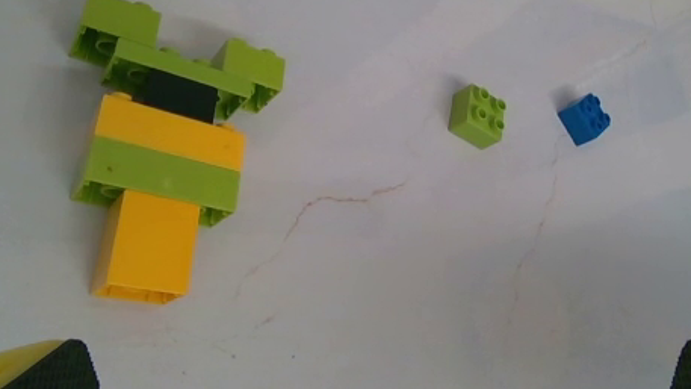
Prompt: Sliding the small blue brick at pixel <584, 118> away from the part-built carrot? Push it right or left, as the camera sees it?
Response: right

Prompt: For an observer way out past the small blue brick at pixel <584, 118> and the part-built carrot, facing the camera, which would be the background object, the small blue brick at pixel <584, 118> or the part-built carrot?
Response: the part-built carrot

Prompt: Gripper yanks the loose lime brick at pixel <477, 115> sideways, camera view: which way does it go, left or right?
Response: left

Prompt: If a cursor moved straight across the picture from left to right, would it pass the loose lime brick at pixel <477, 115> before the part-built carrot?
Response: no

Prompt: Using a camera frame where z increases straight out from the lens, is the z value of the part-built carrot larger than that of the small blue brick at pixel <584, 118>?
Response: no

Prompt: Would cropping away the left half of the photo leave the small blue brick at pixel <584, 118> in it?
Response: yes

